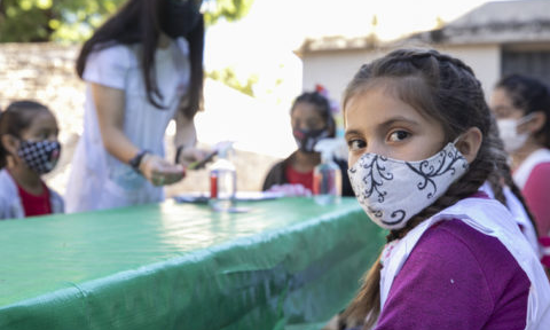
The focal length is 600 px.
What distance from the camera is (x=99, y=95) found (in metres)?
2.23

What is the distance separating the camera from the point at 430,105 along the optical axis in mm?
967

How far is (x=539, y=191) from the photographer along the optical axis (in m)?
2.39

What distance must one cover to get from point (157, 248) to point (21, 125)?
162cm

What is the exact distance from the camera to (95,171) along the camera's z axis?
2354 mm

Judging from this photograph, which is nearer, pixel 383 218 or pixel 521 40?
pixel 383 218

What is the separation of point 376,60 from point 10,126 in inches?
77.3

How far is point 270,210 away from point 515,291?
1.24m

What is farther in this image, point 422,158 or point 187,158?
point 187,158

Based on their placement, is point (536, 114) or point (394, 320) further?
point (536, 114)

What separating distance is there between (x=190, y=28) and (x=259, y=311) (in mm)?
1446

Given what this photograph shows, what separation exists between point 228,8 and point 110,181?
898cm

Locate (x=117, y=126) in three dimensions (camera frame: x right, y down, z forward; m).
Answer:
(-0.59, -0.14, 2.25)

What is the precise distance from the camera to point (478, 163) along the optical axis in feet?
3.41

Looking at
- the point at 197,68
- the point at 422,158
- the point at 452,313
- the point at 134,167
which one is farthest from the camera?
the point at 197,68

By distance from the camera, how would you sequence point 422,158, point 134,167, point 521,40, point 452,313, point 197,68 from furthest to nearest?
point 521,40, point 197,68, point 134,167, point 422,158, point 452,313

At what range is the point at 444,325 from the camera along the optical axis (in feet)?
2.62

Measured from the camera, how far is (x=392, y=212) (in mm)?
999

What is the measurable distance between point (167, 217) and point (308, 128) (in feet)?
4.69

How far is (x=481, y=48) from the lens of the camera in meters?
6.63

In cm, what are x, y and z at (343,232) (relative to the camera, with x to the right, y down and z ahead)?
(22, 22, 197)

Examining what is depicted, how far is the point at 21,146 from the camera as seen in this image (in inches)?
92.2

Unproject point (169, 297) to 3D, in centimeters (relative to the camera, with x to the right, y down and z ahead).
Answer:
(-17, 21, 97)
